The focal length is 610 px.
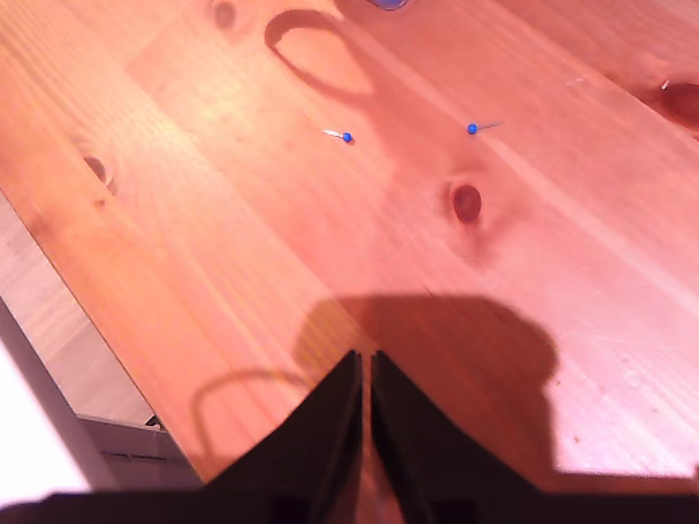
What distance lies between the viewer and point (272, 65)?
0.284 metres

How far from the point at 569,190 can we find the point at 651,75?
56mm

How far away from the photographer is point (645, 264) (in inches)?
8.59

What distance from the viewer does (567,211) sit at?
23.0 centimetres

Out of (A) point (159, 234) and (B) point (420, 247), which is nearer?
(B) point (420, 247)

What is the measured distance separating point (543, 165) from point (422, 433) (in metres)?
0.170

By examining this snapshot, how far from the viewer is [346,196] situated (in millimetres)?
256

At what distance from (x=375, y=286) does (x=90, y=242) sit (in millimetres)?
138

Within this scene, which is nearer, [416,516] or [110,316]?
[416,516]

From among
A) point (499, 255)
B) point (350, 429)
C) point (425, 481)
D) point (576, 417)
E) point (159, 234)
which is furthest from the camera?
point (159, 234)

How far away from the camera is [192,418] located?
0.248m

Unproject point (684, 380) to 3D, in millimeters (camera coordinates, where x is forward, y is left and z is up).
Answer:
(206, -113, -40)

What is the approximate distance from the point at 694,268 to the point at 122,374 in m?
0.230

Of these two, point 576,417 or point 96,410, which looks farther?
point 96,410

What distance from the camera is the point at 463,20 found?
0.264 meters

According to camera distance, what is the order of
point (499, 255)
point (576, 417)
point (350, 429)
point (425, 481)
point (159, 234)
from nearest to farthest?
point (425, 481), point (350, 429), point (576, 417), point (499, 255), point (159, 234)

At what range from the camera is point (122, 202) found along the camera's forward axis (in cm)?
28.5

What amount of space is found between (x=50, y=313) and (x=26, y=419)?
0.154 ft

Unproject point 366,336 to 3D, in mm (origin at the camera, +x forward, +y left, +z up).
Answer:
(238, -7, -29)

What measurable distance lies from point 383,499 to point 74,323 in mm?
158

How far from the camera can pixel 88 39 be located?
1.045 feet

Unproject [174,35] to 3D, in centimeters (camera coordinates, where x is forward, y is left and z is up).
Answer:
(30.4, 8.8, 11.4)

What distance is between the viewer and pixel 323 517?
83mm
